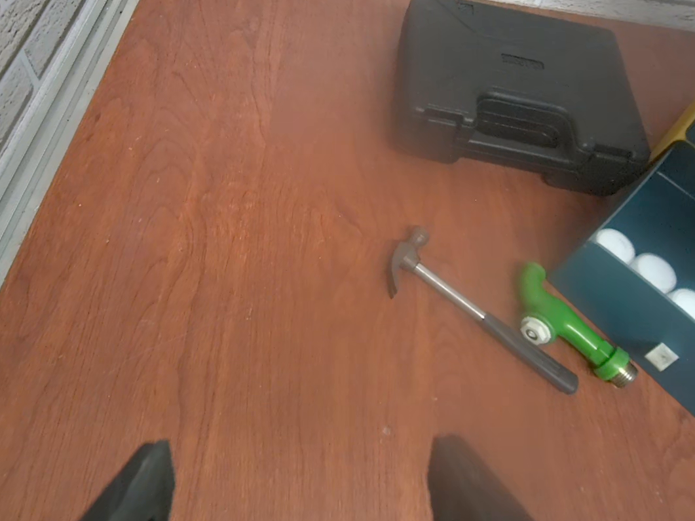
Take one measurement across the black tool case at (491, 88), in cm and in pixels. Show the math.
Physical size ≈ 23.2 cm
Edges: (397, 68), (640, 120)
Size in the image = √((640 − 397)² + (120 − 68)²) = 249 px
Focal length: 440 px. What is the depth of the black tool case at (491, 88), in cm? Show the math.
Depth = focal length × physical size / size in the image = 440 × 23.2 / 249 = 41.0 cm
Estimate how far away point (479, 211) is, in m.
0.426
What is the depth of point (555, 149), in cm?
41.9
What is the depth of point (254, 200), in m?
0.416
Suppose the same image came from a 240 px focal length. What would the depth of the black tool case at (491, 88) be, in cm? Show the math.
Depth = focal length × physical size / size in the image = 240 × 23.2 / 249 = 22.4 cm
